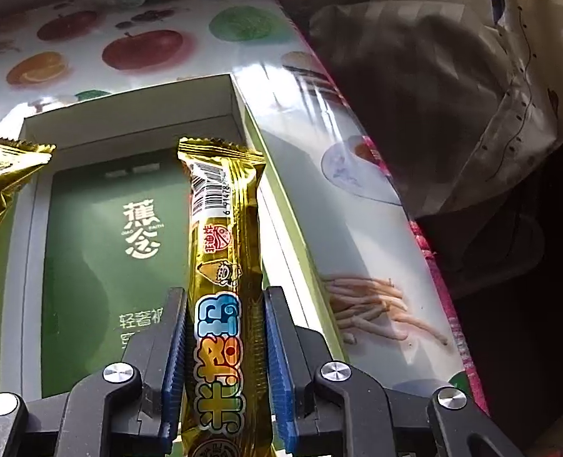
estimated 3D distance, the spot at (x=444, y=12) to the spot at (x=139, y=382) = 21.9 in
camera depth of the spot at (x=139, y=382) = 2.9 in
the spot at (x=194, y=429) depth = 3.5 in
